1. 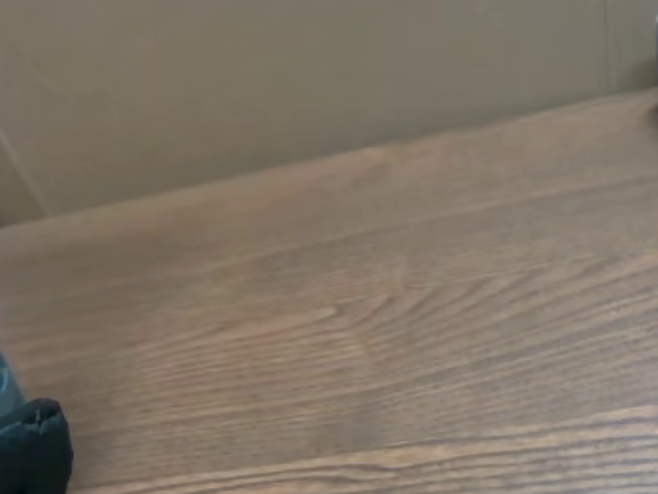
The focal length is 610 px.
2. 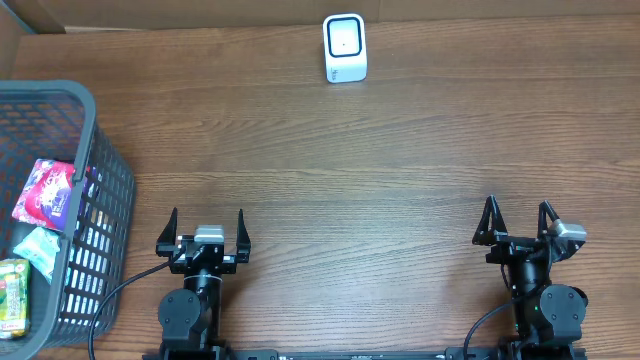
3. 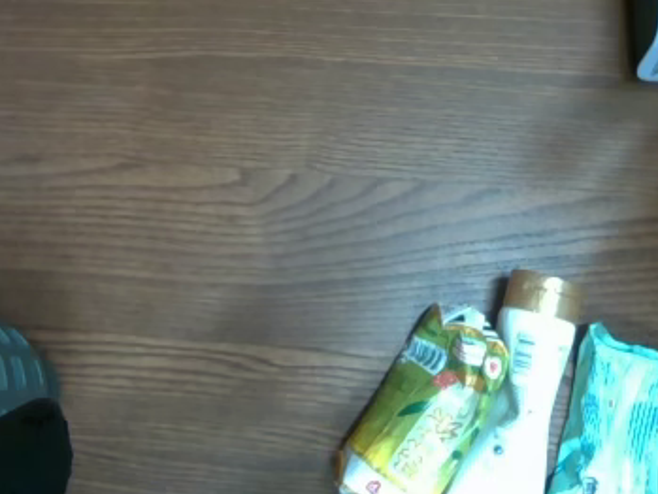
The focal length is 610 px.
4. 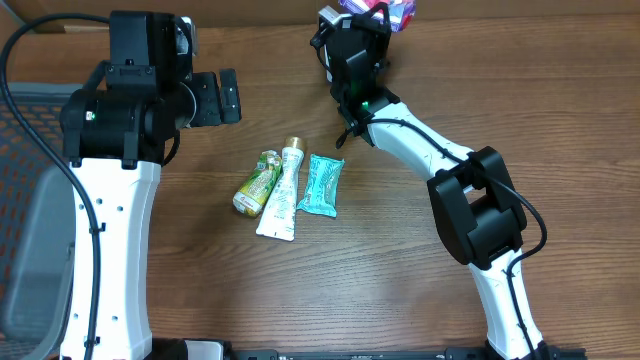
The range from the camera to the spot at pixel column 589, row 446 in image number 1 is 27.1 centimetres.
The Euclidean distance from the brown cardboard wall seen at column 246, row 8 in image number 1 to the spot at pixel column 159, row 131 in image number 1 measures 16.9 centimetres.
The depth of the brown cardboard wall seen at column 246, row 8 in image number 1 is 58.8 centimetres.
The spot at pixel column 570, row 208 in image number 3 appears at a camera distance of 42.5 centimetres.
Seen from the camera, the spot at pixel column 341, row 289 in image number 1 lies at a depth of 42.9 centimetres.
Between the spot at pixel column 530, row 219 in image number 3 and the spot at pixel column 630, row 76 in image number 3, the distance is 13.9 centimetres.
